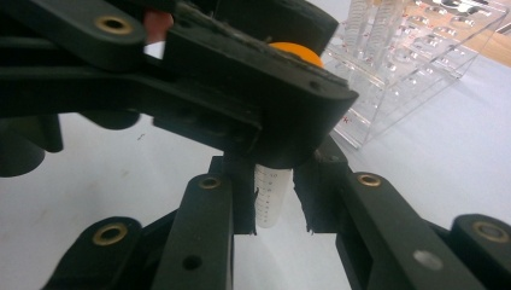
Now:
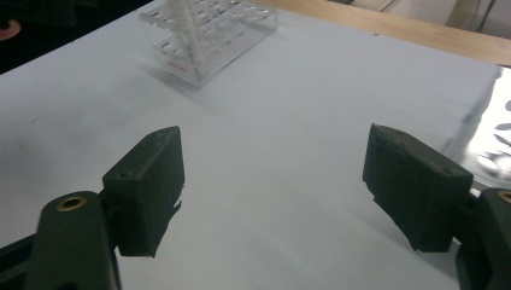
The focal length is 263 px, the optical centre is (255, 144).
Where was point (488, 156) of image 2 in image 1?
out of view
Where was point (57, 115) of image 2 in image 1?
[167, 136]
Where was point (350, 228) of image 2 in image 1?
out of view
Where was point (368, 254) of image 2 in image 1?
out of view
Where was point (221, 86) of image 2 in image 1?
[388, 153]
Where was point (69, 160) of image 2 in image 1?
hidden
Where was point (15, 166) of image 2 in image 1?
[116, 201]
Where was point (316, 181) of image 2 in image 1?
out of view
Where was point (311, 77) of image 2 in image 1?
out of view
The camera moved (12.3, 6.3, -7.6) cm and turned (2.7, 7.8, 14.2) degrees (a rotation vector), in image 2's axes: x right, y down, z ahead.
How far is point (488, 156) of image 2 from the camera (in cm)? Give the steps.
Same point in image 1: out of view, so can't triangulate
Estimated depth ≈ 13.4 cm
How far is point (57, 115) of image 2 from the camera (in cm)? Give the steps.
Same point in image 1: (167, 136)
Lens distortion: small
Without the rotation = (167, 136) rotated by (-2.7, -7.8, -14.2) degrees = (128, 176)
Parallax in x = 128 - 57 = 71 px
Pixels from centre = 128 - 255 = -127 px
Depth = (focal length * move right - pixels from centre * move ahead) / parallax = (263 * 12.3 - (-127) * (-7.6)) / 71 = (3234.9 - 965.2) / 71 = 2269.7 / 71 = 32.0 cm
